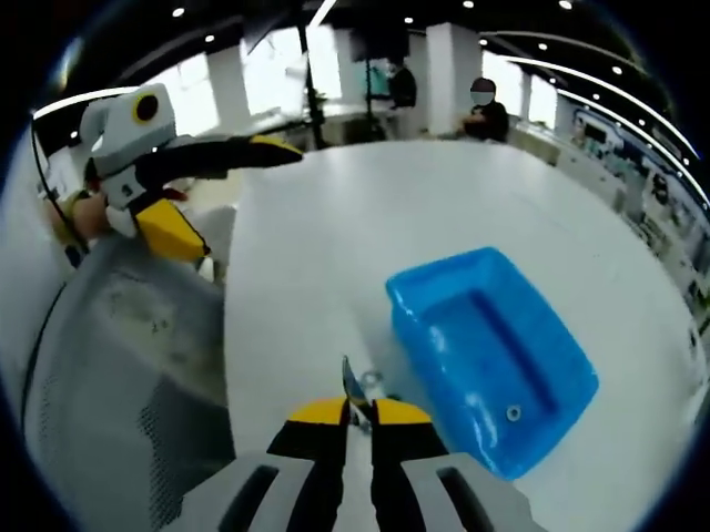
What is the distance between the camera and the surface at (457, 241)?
~29.7 centimetres
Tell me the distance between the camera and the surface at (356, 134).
~223.8 centimetres
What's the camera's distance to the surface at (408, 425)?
~7.5 centimetres
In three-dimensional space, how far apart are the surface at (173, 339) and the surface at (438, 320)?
~25.7 centimetres
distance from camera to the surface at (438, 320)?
~21.0 centimetres
